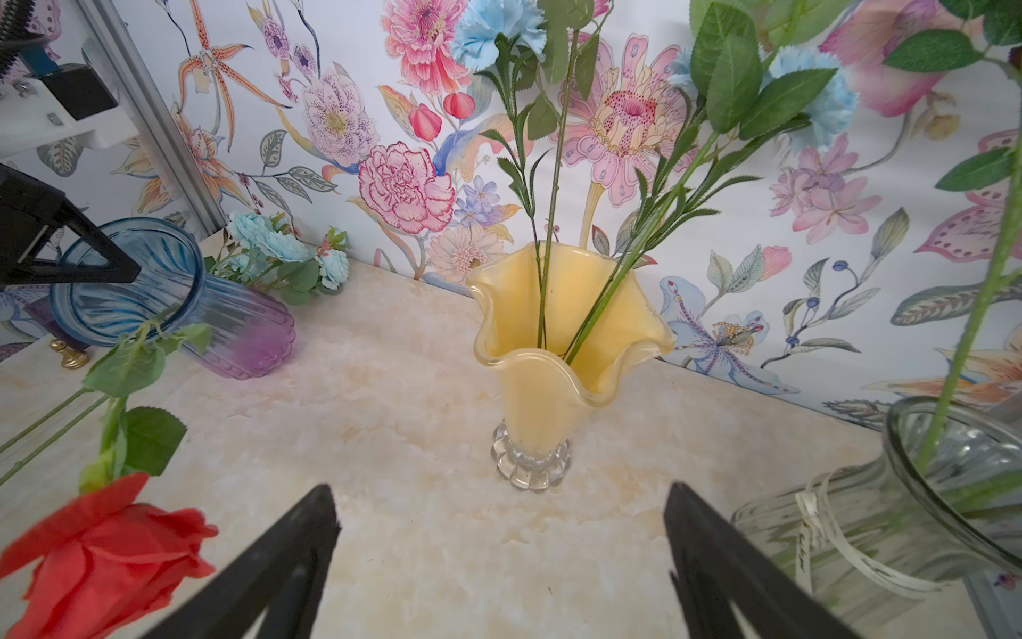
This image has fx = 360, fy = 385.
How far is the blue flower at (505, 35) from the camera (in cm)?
26.1
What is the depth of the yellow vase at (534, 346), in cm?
24.8
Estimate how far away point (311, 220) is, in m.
0.615
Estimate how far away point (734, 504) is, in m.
0.392
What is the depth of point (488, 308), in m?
0.247
